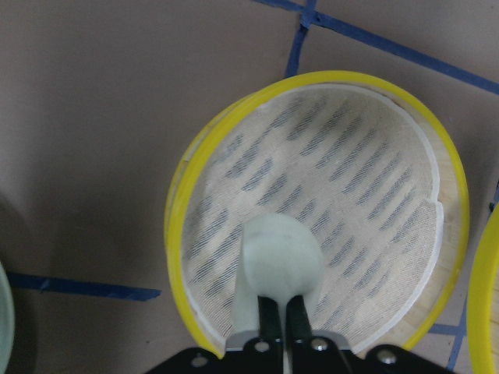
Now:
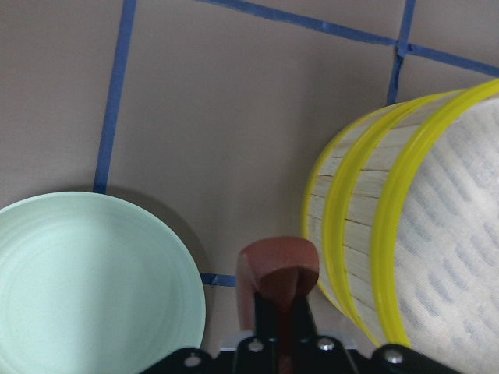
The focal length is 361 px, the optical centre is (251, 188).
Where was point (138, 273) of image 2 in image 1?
out of view
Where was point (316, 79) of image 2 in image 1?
[195, 41]
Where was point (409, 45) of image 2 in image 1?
[316, 14]
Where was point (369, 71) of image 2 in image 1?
[263, 39]
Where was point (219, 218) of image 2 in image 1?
[54, 207]
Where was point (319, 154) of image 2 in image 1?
[193, 136]
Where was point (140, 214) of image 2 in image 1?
out of view
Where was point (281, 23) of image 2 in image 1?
out of view
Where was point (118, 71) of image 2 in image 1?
out of view
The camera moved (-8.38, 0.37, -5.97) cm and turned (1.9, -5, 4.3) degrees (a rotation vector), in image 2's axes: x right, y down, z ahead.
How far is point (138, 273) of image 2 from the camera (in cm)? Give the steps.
Match in image 1: out of view, so can't triangulate
Estimated depth ≈ 30.5 cm
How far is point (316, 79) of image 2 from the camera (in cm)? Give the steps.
Match in image 1: (195, 41)
Lens distortion: small
Corrected for the turn = (195, 41) rotated by (-1.9, 5, -4.3) degrees = (217, 60)
Parallax in x = 217 - 316 = -99 px
Pixels from centre = 217 - 251 = -34 px
Depth = (focal length * move right - pixels from centre * move ahead) / parallax = (361 * (-8.38) - (-34) * (-5.97)) / (-99) = (-3025.18 - 202.98) / (-99) = -3228.16 / (-99) = 32.6 cm
